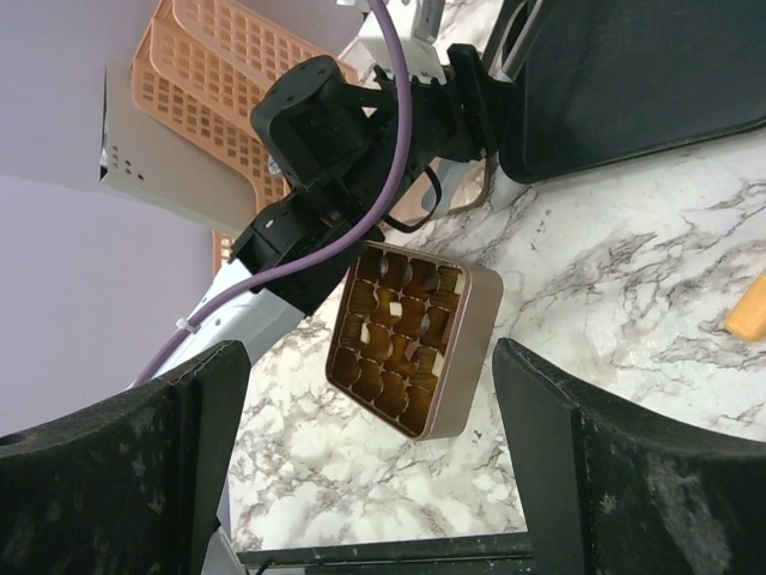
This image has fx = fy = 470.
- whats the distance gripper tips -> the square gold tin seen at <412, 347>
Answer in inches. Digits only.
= 14.4
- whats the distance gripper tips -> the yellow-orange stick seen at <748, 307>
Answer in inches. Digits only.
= 11.7
